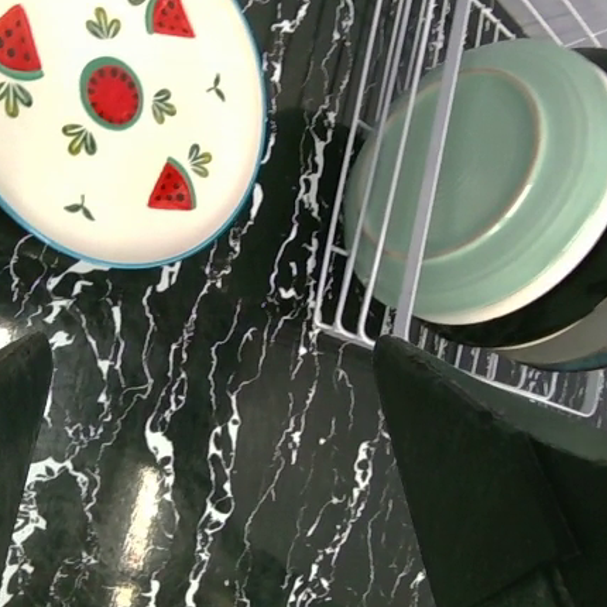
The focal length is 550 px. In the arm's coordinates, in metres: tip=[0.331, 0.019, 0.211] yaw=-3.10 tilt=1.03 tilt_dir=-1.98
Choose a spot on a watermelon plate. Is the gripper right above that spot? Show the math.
Watermelon plate: pixel (103, 89)
Spot straight below the gripper: (11, 314)
Error right in the picture ≈ 0.042 m
Error up in the picture ≈ 0.130 m
Picture right, in the arm's axes = (cos(yaw), sin(yaw)) = (cos(-3.10), sin(-3.10)) = (-0.999, -0.042)
Picture up, in the arm's axes = (-sin(yaw), cos(yaw)) = (0.042, -0.999)
Move = error right × picture right + error up × picture up = 0.042 × (-0.999, -0.042) + 0.130 × (0.042, -0.999) = (-0.036, -0.132) m
Goal = tip + move = (0.331, 0.019) + (-0.036, -0.132) = (0.295, -0.113) m
Length of the move = √((-0.036)² + (-0.132)²) = 0.137 m
Lined up (within 0.02 m)? 0.137 ≥ 0.02, so no
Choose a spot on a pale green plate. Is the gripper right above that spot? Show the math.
Pale green plate: pixel (491, 175)
Spot straight below the gripper: (11, 314)
Error right in the picture ≈ 0.242 m
Error up in the picture ≈ 0.086 m
Picture right, in the arm's axes = (cos(yaw), sin(yaw)) = (cos(-3.10), sin(-3.10)) = (-0.999, -0.042)
Picture up, in the arm's axes = (-sin(yaw), cos(yaw)) = (0.042, -0.999)
Move = error right × picture right + error up × picture up = 0.242 × (-0.999, -0.042) + 0.086 × (0.042, -0.999) = (-0.238, -0.096) m
Goal = tip + move = (0.331, 0.019) + (-0.238, -0.096) = (0.093, -0.077) m
Length of the move = √((-0.238)² + (-0.096)²) = 0.257 m
Lined up (within 0.02 m)? 0.257 ≥ 0.02, so no
